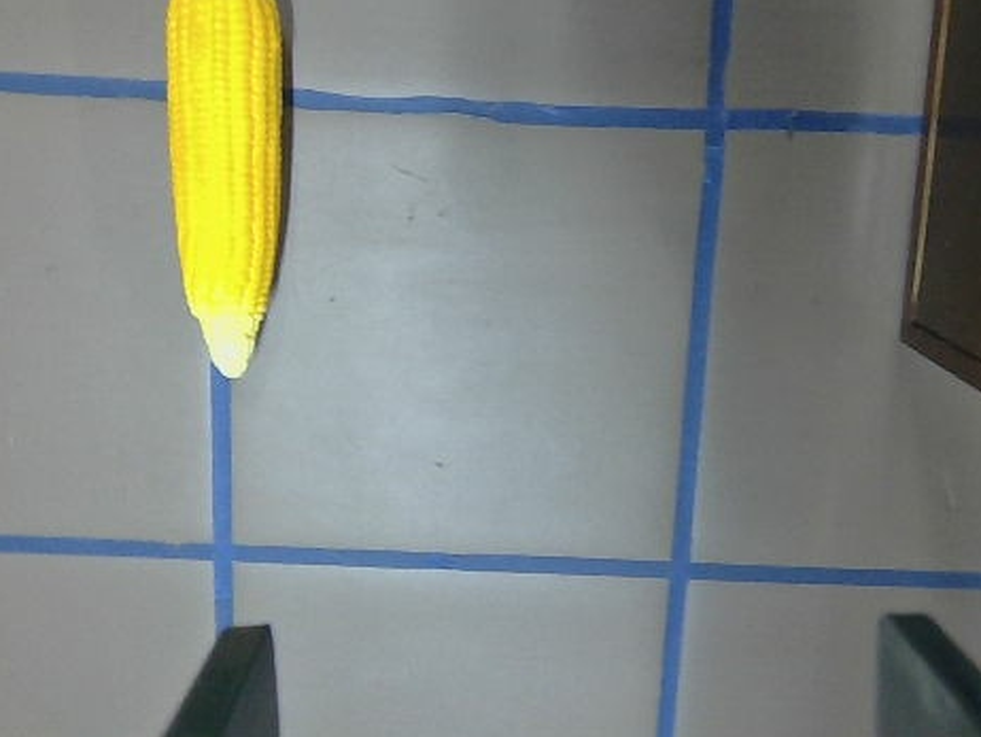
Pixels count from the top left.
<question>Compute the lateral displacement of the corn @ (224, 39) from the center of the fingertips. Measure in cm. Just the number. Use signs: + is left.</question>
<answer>+13.0</answer>
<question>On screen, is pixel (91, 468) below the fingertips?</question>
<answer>no</answer>
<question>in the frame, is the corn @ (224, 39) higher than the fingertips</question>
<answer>yes</answer>
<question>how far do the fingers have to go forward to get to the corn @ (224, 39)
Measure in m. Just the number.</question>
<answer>0.281</answer>
